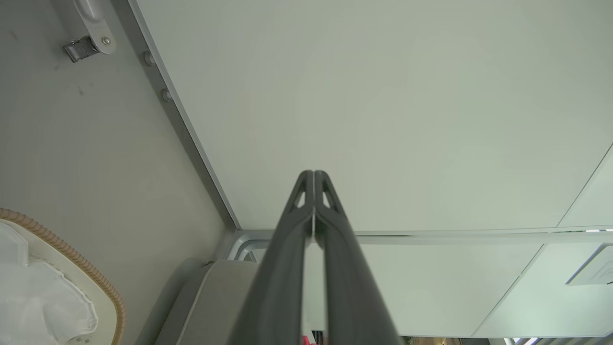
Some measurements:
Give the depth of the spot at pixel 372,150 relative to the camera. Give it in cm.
The spot at pixel 372,150 sits about 63.2 cm away.
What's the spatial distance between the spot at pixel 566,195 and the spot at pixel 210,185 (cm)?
About 112.3 cm.
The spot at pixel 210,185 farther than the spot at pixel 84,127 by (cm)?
41.7 cm farther.
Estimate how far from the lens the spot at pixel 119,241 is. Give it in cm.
Its depth is about 50.6 cm.
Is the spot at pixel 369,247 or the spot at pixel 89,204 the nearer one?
Going with the spot at pixel 89,204.
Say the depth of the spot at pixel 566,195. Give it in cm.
Around 62.6 cm.
